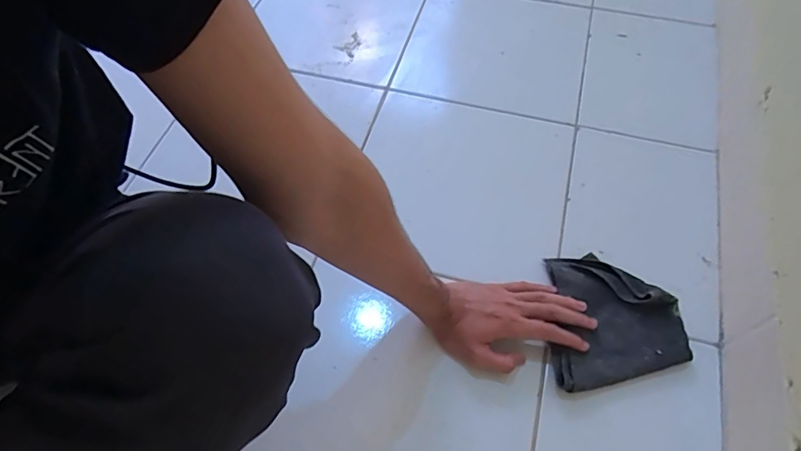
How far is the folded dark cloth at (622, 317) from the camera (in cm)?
56.4
